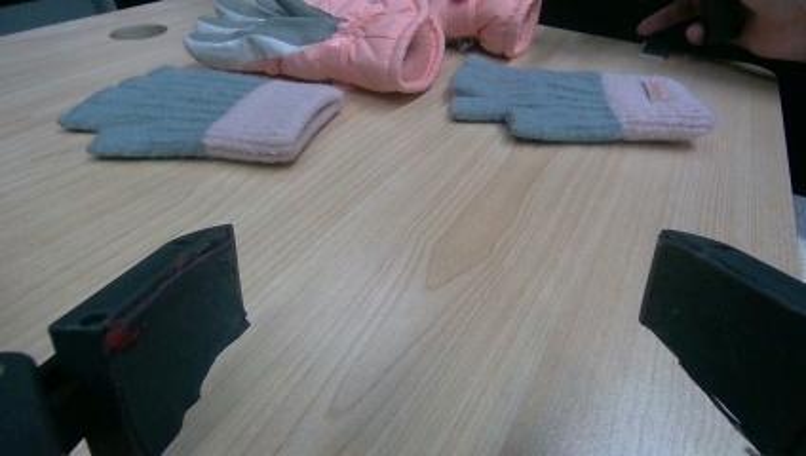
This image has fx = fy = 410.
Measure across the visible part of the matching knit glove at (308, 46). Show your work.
Actual span ≈ 18.8 cm
Edge pixels: (185, 46), (443, 46)
Apparent span = 443 − 185 = 258 px
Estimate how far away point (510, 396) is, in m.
0.13
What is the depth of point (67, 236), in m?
0.18
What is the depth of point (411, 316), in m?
0.15
